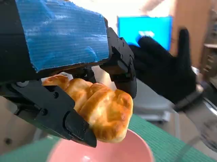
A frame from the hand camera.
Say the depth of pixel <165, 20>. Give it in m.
I'd say 1.256 meters.
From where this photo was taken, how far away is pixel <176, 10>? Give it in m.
It's 3.296 meters away.
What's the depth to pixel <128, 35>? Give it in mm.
Pixel <128, 35> sits about 1267 millimeters away.
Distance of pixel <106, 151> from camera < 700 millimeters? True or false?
True
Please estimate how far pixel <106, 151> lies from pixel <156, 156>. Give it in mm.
It comes to 139 millimeters.
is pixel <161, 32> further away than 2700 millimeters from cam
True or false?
False
